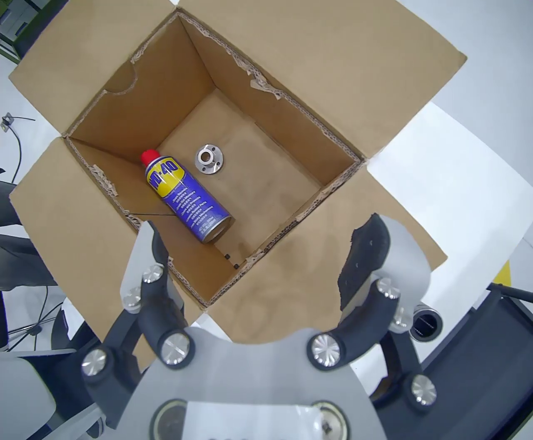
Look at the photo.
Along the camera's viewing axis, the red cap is 34.9 cm out.
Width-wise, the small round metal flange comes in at 5.7 cm.
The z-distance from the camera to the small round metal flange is 38.1 cm.
